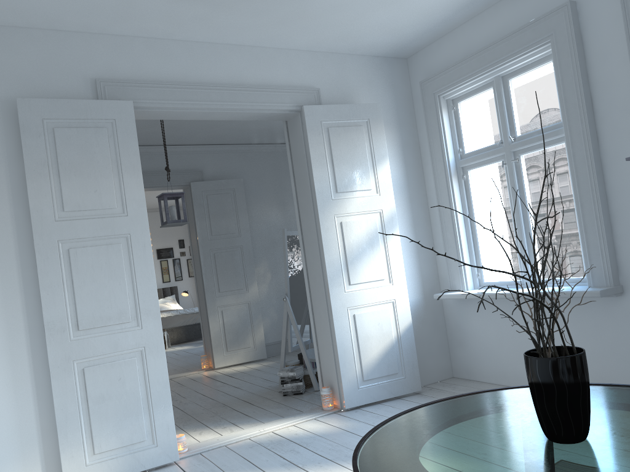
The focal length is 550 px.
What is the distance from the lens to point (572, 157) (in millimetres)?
3452

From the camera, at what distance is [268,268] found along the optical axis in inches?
286

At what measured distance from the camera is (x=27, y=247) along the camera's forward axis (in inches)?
127

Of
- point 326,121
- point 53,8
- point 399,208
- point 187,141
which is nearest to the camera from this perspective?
point 53,8

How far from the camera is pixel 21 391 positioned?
3.14 meters

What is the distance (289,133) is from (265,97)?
1.43 ft

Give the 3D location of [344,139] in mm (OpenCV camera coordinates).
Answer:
(233, -831, 4266)

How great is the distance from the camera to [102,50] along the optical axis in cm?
354

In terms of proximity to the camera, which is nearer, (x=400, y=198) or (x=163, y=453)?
(x=163, y=453)

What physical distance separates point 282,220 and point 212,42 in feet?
12.1

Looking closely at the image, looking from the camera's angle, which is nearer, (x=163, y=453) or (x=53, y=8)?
(x=53, y=8)

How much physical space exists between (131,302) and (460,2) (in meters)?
3.02

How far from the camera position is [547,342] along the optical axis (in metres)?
1.69

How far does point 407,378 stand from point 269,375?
2075 mm

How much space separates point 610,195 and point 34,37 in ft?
12.0

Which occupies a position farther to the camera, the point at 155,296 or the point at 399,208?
the point at 399,208

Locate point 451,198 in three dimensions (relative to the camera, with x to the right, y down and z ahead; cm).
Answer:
(111, -39, 442)

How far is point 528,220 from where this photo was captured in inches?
155

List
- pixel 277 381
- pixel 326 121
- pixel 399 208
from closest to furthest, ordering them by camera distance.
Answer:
pixel 326 121 < pixel 399 208 < pixel 277 381

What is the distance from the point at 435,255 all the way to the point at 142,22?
2915 millimetres

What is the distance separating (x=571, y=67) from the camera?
11.1 feet

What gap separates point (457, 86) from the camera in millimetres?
4267

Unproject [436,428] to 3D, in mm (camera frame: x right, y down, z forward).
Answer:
(435, 652, 1952)
